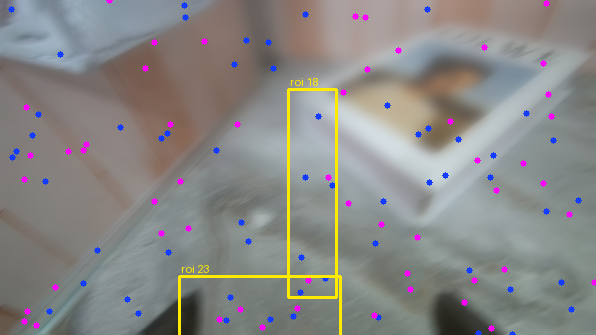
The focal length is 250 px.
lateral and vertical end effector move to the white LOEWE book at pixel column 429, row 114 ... 0.10 m right / 0.02 m up
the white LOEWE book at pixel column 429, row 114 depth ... 0.22 m
